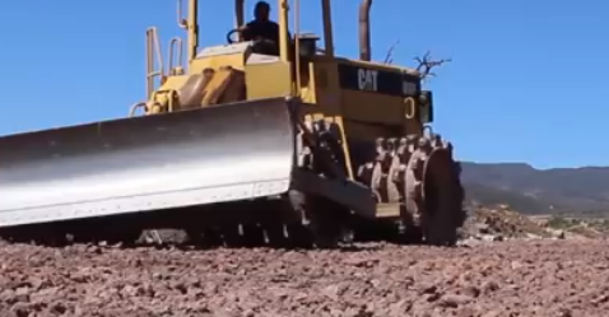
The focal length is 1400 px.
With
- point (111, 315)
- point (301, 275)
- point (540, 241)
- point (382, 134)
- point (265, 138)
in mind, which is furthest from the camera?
point (540, 241)

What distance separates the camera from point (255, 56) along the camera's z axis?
46.8 ft

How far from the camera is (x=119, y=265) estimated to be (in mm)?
9304

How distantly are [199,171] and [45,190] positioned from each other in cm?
175

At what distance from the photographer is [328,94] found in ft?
47.4

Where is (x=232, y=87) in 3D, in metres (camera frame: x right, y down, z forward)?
(-0.72, -0.72, 14.14)

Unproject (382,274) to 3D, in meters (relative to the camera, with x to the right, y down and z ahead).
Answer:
(0.52, 0.77, 9.36)

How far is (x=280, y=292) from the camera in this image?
7.86m

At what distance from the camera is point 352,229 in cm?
1392

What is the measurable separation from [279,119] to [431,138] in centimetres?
300

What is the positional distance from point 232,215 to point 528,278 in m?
4.09

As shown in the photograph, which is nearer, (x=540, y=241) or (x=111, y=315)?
(x=111, y=315)

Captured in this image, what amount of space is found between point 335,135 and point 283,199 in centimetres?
158

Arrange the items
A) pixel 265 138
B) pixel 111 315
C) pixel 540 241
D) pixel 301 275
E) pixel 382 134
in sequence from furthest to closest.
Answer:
pixel 540 241, pixel 382 134, pixel 265 138, pixel 301 275, pixel 111 315

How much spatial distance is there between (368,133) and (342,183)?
9.47 ft

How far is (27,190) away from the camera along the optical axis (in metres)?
13.4

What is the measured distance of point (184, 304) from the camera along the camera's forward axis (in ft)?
22.8

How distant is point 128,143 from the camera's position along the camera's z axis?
1281cm

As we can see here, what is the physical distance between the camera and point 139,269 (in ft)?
29.6

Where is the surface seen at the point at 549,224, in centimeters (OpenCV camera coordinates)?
(632, 171, 3612)

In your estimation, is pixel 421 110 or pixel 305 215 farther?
pixel 421 110

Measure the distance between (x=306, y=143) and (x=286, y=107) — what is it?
1.78ft

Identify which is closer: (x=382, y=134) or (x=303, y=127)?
(x=303, y=127)
